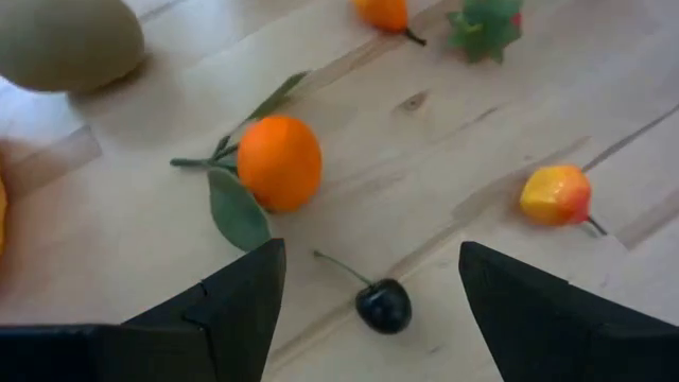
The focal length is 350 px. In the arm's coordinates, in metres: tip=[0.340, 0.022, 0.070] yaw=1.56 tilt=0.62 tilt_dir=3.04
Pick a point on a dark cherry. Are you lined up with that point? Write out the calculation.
Dark cherry: pixel (383, 306)
Going straight down, the gripper lands at: (355, 266)
Offset right in the picture ≈ 0.010 m
Offset up in the picture ≈ -0.018 m
Picture right, in the arm's axes = (cos(yaw), sin(yaw)) = (cos(1.56), sin(1.56)) = (0.011, 1.000)
Picture up, in the arm's axes = (-sin(yaw), cos(yaw)) = (-1.000, 0.011)
Move = offset right × picture right + offset up × picture up = 0.010 × (0.011, 1.000) + (-0.018) × (-1.000, 0.011) = (0.018, 0.010) m
Target = tip + move = (0.340, 0.022) + (0.018, 0.010) = (0.358, 0.032) m
Length of the move = √(0.018² + 0.010²) = 0.021 m
Lined up (within 0.02 m)? 0.021 ≥ 0.02, so no
